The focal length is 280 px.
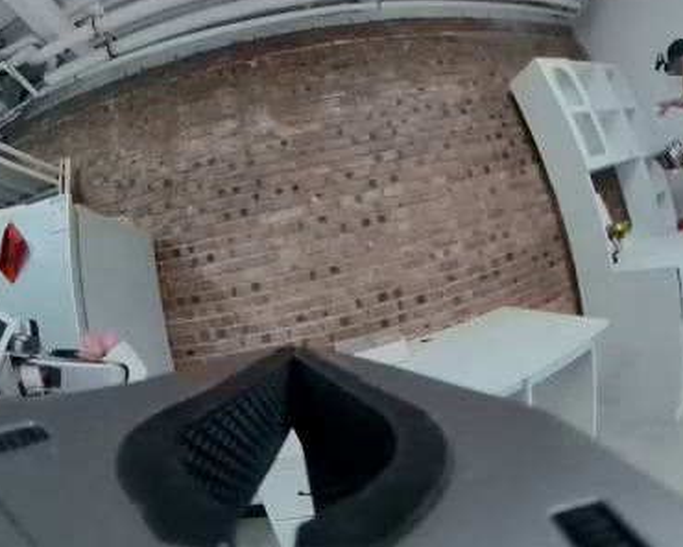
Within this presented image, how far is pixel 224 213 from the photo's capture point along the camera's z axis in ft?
3.912

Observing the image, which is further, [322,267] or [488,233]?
[488,233]

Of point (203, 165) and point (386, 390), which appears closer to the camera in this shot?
point (386, 390)

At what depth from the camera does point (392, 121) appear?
1.293 meters

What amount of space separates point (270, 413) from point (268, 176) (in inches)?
49.77

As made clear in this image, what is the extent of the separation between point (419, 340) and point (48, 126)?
2.491 metres

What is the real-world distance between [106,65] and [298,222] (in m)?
1.397

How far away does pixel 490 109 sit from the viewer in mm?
1374

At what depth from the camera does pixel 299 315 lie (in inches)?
49.18

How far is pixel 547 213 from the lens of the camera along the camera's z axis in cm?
142.1

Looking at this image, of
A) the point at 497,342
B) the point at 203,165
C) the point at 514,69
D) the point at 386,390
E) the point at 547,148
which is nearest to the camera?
the point at 386,390

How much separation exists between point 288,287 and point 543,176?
1563 millimetres

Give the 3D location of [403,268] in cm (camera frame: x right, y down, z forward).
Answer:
(28.7, -1.8, 130.7)

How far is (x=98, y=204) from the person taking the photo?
1094mm

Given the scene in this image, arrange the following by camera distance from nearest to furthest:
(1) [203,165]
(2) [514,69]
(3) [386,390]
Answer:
(3) [386,390] < (1) [203,165] < (2) [514,69]

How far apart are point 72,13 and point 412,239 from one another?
2.292 meters

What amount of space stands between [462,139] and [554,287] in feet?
3.182

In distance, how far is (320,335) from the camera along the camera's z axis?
1262mm

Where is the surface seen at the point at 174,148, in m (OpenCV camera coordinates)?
(-0.844, -0.608, 1.146)

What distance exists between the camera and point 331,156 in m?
1.254

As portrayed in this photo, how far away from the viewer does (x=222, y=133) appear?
3.867 ft

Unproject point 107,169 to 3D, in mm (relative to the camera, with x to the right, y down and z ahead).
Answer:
(-1243, -506, 1094)

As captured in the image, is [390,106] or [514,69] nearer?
[390,106]
